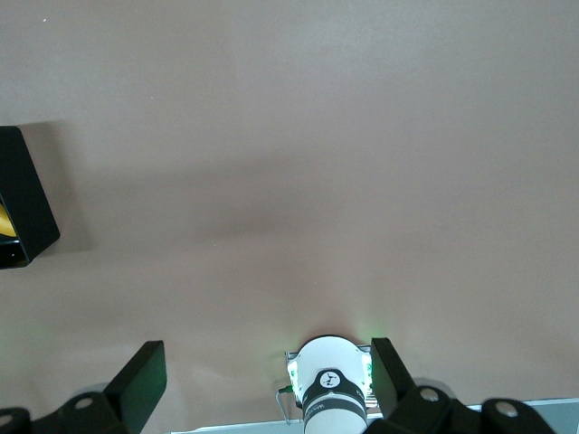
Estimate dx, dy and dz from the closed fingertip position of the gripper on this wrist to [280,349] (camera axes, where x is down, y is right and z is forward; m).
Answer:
(0.228, -0.013, 0.603)

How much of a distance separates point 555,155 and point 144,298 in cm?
82.6

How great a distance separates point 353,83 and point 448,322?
51.6 cm

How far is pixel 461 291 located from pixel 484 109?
35.0 centimetres

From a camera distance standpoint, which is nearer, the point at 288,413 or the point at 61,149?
the point at 61,149

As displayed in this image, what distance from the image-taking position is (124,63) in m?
0.575

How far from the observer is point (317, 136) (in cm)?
60.4

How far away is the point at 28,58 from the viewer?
577 millimetres

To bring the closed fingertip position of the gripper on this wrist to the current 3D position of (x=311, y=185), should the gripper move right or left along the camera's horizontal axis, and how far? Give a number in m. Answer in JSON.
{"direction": "right", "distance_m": 0.047}

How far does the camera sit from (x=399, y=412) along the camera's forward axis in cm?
9.7

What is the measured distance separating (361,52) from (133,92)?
38.5 cm

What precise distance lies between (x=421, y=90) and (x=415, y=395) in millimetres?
564

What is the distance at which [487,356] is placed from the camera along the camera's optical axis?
0.751 meters

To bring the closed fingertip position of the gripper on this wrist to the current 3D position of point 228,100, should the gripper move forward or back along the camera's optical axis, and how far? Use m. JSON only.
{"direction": "forward", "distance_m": 0.426}

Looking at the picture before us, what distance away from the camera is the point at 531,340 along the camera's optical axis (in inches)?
28.85

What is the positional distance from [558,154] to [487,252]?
0.683 ft

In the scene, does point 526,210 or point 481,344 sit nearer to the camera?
point 526,210

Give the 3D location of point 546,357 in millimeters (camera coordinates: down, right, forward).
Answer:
(300, 549, 746)

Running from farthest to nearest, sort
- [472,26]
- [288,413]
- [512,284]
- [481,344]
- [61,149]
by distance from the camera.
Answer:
[288,413]
[481,344]
[512,284]
[61,149]
[472,26]

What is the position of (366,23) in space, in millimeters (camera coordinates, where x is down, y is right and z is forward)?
(-305, 117, 541)

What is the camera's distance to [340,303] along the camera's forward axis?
2.359 ft

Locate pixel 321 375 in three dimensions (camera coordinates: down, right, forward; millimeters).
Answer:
(306, 58, 677)

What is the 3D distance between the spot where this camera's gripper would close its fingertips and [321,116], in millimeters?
492

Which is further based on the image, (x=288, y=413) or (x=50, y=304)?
(x=288, y=413)

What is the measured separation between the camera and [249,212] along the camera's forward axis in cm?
65.7

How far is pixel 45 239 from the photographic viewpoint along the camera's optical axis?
2.111 feet

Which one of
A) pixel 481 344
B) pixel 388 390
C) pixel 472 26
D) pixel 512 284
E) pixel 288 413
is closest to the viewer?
pixel 388 390
